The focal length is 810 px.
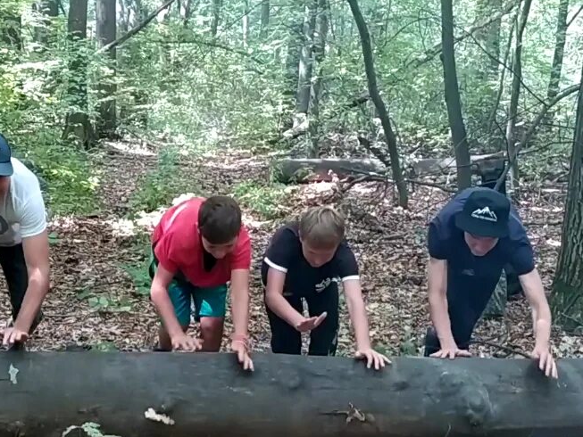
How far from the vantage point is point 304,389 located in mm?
4088

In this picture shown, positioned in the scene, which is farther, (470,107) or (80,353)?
(470,107)

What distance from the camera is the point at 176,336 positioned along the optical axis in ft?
13.7

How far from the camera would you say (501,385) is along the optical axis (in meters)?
4.26

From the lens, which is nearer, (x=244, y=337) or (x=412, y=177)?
(x=244, y=337)

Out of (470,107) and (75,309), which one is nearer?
(75,309)

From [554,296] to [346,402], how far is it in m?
3.40

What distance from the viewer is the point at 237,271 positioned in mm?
4284

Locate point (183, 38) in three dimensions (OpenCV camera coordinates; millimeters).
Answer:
(-2014, -3339, 15203)

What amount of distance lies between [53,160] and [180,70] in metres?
7.08

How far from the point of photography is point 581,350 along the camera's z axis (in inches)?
239

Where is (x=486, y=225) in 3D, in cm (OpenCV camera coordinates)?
(105, 4, 440)

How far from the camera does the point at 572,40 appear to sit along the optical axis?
66.0 feet

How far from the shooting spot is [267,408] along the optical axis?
13.2 ft

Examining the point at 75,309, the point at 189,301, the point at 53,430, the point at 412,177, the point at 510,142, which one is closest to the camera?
the point at 53,430

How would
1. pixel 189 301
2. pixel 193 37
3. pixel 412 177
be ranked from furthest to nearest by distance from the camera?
pixel 193 37 → pixel 412 177 → pixel 189 301

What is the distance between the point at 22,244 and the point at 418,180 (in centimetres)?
820

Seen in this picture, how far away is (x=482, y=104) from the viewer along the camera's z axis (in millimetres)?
12876

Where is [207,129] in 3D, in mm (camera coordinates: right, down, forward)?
(-1627, -1712, 15739)

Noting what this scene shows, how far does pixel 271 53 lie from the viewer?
16.5 metres

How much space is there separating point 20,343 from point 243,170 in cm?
1020

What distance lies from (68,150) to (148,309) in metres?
4.41

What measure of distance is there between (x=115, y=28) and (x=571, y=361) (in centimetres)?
1433
